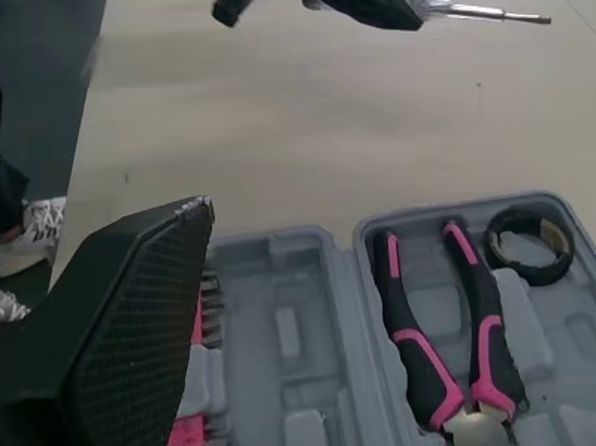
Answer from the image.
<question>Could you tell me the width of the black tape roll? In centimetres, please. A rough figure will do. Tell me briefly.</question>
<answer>It measures about 4 cm.</answer>
